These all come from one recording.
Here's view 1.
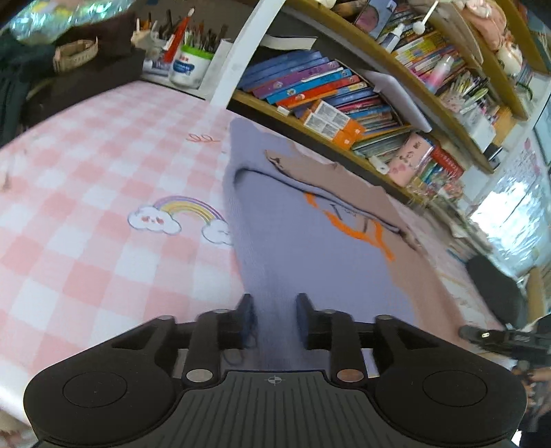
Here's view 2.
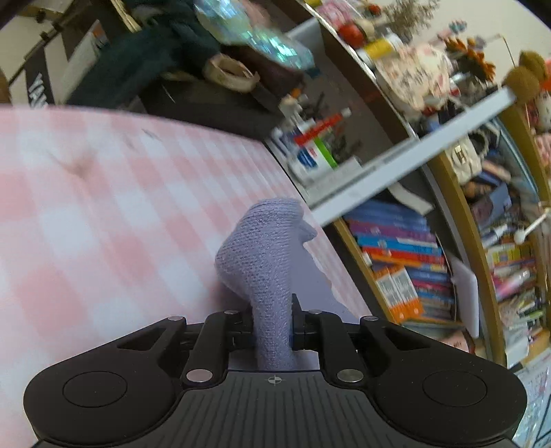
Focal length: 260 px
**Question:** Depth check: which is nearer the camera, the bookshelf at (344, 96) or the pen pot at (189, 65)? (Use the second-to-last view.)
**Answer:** the pen pot

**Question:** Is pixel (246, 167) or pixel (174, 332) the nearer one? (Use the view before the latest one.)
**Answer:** pixel (174, 332)

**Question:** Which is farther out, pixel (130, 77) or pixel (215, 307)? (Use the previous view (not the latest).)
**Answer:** pixel (130, 77)

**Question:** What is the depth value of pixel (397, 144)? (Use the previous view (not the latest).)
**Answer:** 70.3 cm

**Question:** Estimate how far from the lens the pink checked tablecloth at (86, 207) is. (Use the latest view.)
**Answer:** 10.7 cm

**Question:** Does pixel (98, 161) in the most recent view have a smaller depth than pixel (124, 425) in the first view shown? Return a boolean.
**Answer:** false

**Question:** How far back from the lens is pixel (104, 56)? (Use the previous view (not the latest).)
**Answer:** 30.1 cm

